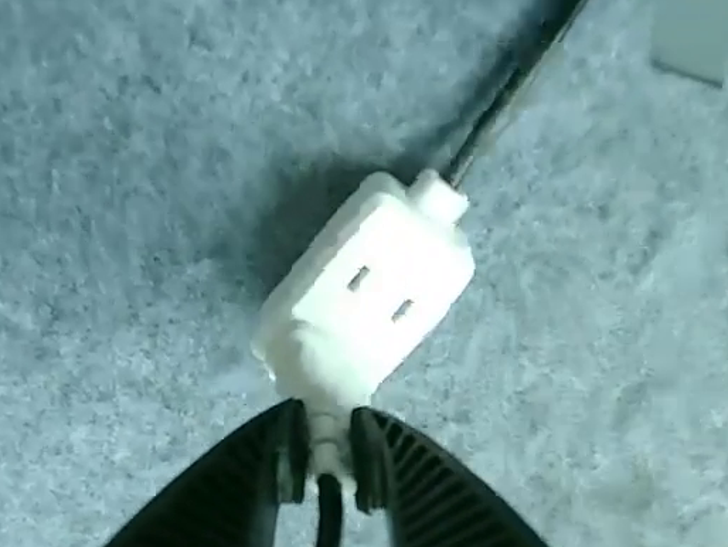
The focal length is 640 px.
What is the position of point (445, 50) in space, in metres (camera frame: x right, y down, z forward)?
(0.016, -0.043, 0.126)

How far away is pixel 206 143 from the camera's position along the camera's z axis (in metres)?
0.14

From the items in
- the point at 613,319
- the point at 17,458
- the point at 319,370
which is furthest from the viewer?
the point at 17,458

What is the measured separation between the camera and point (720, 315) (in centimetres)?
14.4

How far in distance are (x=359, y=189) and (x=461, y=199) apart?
0.069 feet

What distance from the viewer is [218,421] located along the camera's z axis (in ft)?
0.55

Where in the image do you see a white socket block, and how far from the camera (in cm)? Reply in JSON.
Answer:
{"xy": [381, 285], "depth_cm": 12.4}

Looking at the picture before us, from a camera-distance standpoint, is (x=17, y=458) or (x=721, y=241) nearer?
(x=721, y=241)

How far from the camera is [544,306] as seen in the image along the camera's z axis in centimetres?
14.6

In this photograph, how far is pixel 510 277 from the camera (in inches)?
5.67

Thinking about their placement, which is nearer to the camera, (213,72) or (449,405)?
(213,72)

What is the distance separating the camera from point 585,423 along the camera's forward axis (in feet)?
0.52

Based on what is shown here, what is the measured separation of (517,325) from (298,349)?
54mm

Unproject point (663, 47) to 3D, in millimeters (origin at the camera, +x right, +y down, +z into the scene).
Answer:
(57, -43, 123)

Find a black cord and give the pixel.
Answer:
[326, 533]

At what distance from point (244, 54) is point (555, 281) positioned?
0.08m

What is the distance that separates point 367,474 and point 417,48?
0.08 metres

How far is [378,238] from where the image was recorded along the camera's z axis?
0.396ft

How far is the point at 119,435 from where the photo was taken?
17.3 cm
